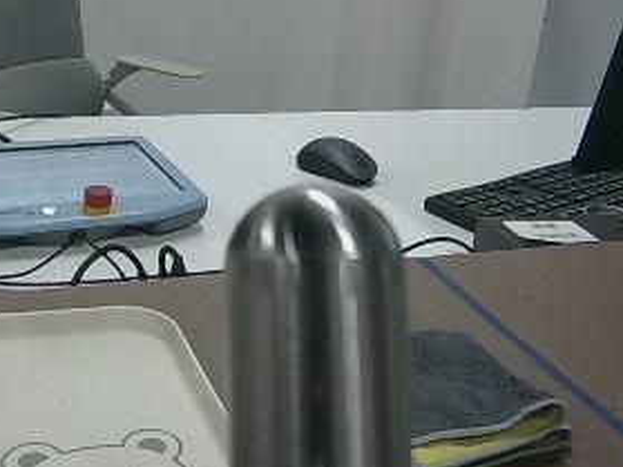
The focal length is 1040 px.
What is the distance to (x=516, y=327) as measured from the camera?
2.434ft

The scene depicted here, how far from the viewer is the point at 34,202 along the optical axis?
104.2 centimetres

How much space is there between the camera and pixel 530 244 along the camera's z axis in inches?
39.09

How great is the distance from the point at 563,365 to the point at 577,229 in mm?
367

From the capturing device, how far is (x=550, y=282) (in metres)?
0.819

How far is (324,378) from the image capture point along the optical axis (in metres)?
0.118

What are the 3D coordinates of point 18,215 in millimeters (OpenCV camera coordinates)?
(-287, -17, 1008)

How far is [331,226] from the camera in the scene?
0.124 m

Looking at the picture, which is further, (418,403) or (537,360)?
(537,360)

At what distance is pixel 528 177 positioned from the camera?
1.340 meters

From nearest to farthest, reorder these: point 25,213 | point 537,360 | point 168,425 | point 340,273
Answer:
point 340,273
point 168,425
point 537,360
point 25,213

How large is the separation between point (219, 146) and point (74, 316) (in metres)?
0.728

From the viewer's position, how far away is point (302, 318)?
0.119 m

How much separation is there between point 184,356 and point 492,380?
0.185 m

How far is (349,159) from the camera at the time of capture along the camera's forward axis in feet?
4.286

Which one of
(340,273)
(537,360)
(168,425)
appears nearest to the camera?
(340,273)

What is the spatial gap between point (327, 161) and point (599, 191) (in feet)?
1.123

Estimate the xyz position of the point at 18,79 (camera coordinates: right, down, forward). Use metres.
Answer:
(-0.597, -0.314, 2.078)

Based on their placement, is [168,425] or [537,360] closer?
[168,425]

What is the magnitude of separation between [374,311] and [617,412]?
569 millimetres

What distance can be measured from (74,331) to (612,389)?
34.2cm

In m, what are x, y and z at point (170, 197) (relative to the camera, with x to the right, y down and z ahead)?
(-0.150, -0.038, 1.100)
